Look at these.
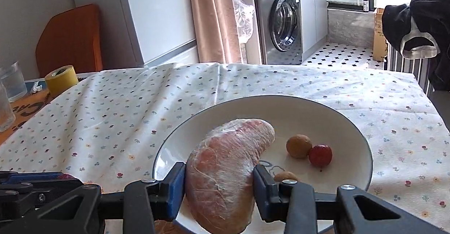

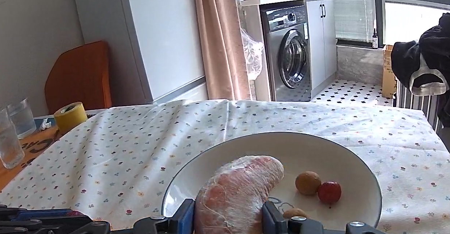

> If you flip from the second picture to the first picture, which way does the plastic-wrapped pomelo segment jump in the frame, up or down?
Up.
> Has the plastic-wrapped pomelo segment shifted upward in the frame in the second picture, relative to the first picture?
No.
